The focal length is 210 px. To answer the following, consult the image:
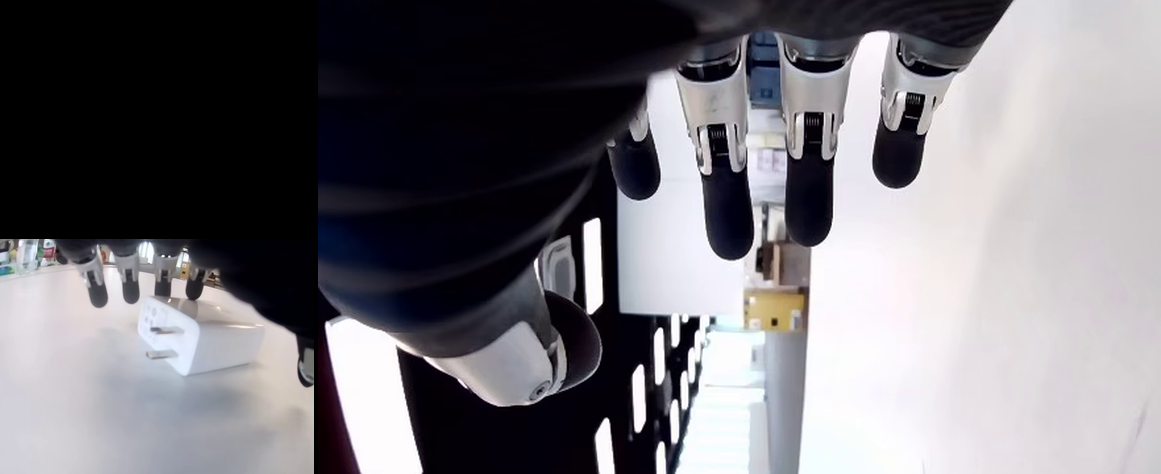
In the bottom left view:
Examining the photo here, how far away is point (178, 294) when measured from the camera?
0.395 metres

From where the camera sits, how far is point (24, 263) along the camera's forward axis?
38.4 cm

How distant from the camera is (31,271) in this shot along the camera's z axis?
41.5 centimetres

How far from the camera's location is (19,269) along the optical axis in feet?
1.247
